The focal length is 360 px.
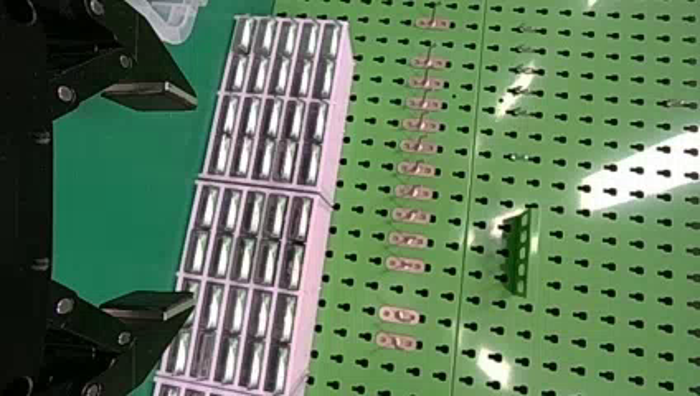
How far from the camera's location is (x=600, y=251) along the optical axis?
689 millimetres

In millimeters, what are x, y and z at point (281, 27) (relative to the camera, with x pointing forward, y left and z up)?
(673, 133, 331)

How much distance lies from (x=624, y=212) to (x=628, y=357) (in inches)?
10.74

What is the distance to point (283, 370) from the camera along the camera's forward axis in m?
0.563

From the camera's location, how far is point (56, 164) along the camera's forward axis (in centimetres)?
36.9

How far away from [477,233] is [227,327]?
1.639 feet

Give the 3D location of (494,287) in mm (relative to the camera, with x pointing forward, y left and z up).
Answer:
(696, -280, -170)

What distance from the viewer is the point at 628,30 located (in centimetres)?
76.5

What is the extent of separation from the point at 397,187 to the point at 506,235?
239 mm

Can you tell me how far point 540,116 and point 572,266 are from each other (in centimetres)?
31.7

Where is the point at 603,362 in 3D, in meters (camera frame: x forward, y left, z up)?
(0.652, -0.466, -0.298)

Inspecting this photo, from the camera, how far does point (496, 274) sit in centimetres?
70.0

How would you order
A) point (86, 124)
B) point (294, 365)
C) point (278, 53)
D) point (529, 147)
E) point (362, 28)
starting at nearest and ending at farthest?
point (86, 124) < point (294, 365) < point (278, 53) < point (529, 147) < point (362, 28)

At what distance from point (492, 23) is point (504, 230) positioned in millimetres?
467

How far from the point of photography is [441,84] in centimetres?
78.5

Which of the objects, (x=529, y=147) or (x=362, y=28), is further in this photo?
(x=362, y=28)

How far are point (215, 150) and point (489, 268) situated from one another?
567 mm

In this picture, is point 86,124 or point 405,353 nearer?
point 86,124

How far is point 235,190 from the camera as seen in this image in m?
0.618

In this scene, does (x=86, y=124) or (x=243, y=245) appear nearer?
(x=86, y=124)

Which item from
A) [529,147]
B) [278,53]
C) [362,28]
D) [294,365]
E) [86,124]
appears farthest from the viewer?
[362,28]

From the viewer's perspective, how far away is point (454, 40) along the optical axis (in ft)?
2.627

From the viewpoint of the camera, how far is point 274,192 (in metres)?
0.609
